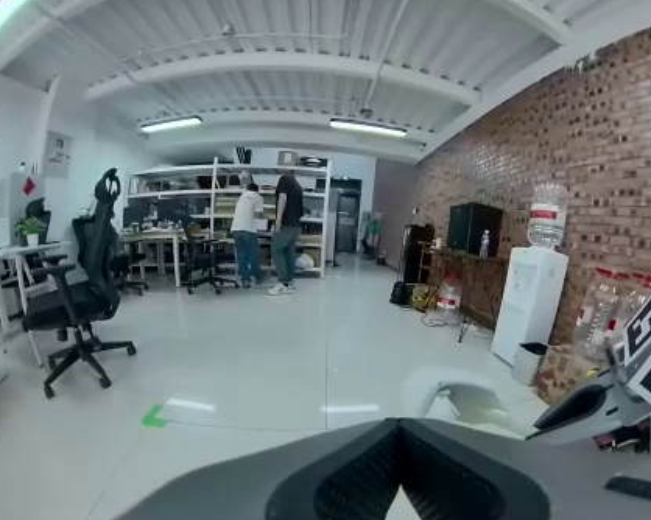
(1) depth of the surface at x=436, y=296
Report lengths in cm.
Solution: Close to 254.0 centimetres.
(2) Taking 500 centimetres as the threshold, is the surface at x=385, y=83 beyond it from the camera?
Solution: No
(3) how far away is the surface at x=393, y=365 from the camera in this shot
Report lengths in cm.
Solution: Somewhere near 136.1 centimetres.
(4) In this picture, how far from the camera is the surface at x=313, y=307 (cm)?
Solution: Estimated at 259.2 centimetres.
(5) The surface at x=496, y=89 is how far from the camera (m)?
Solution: The surface at x=496, y=89 sits about 1.994 metres away.
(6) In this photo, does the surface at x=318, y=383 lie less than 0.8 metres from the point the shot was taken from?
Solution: No
